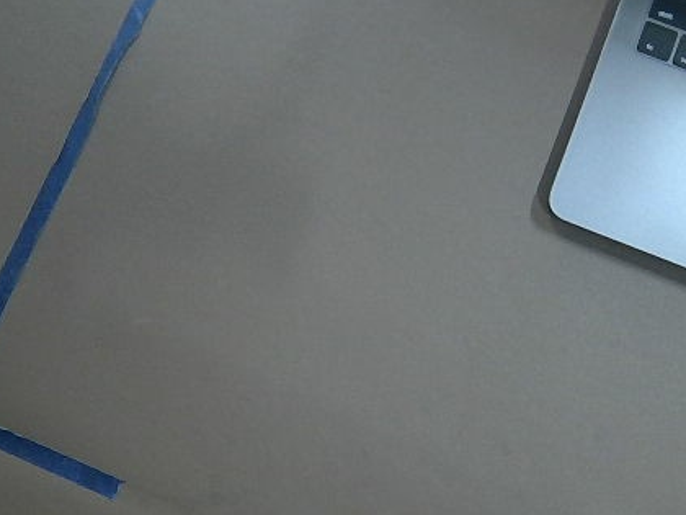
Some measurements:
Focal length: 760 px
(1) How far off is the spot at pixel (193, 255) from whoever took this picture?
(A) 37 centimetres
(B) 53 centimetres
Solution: (A)
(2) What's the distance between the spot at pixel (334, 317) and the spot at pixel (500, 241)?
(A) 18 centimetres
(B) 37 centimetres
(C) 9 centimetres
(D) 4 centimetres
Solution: (C)
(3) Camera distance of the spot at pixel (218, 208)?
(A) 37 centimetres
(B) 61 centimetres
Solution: (A)
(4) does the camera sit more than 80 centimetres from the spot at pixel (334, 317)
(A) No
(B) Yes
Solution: (A)
